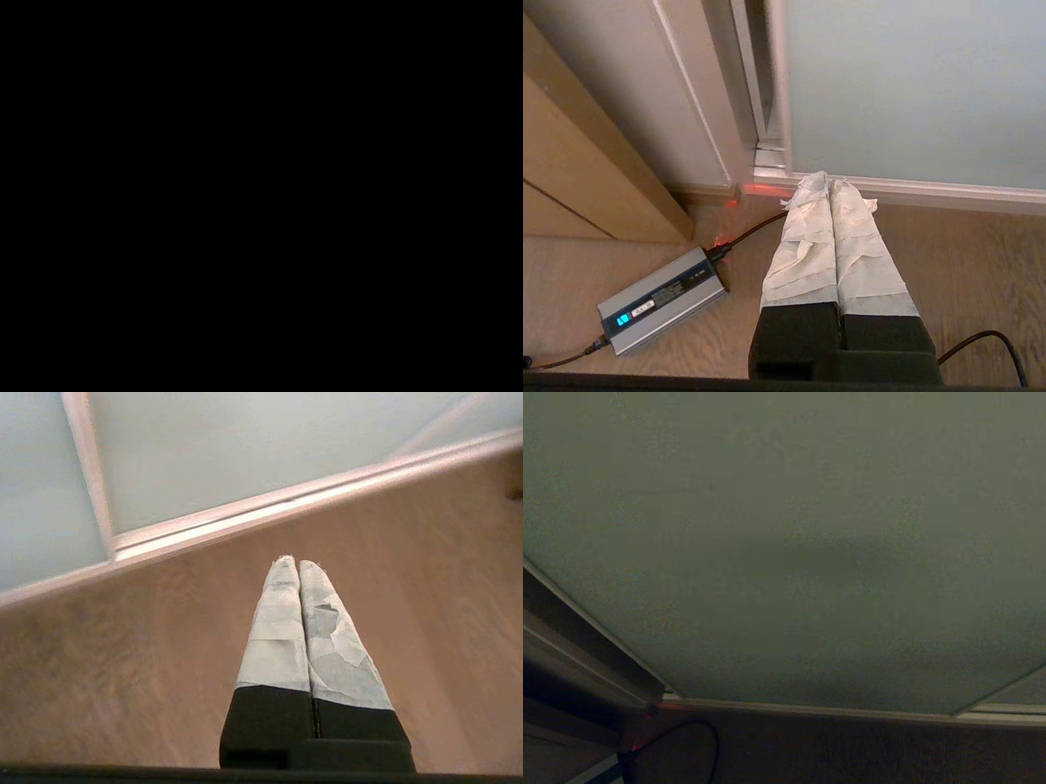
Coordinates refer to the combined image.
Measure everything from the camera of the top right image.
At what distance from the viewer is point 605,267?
71.7 cm

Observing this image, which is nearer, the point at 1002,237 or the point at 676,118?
the point at 676,118

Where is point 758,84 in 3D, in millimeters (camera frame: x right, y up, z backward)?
(-46, 199, -628)

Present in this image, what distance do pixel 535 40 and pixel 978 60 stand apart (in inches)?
18.77

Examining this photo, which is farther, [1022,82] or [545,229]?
[545,229]

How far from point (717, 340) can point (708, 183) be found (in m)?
0.302

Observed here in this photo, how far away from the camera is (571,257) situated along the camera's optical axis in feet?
2.385

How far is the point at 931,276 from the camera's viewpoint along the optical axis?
0.696 m

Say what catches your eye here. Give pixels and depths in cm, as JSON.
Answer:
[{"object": "sliding wardrobe door", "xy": [960, 87], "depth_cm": 48.0}, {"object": "grey power adapter", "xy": [660, 299], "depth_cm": 64.3}]

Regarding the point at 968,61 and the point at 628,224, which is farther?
the point at 628,224

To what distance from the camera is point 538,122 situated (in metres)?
0.358

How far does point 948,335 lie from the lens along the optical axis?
2.134 feet

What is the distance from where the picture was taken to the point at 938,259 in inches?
27.95

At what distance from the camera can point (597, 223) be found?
64.1 cm

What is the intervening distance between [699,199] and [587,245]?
24.8 cm

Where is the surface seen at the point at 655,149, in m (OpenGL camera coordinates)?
(-0.220, 0.080, -0.608)

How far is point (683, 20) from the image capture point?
38.2 centimetres

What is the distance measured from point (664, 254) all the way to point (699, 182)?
0.545 feet
